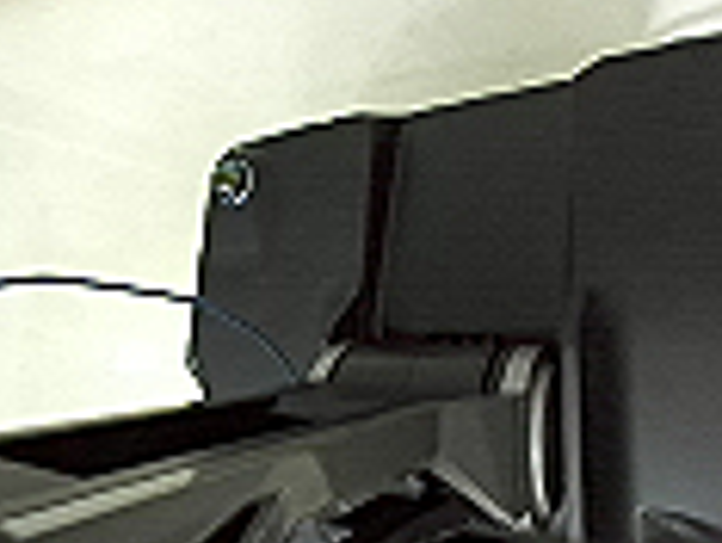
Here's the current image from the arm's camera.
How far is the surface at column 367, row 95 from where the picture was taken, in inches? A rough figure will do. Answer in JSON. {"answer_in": 35}
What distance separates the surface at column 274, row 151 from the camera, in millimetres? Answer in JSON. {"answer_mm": 620}
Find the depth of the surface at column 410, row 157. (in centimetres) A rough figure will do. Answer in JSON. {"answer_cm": 58}
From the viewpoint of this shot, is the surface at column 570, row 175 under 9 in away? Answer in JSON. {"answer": false}
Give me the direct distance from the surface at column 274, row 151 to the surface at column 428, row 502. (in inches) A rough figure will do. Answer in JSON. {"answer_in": 17}
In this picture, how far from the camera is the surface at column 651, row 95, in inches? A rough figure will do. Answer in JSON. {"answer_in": 16}
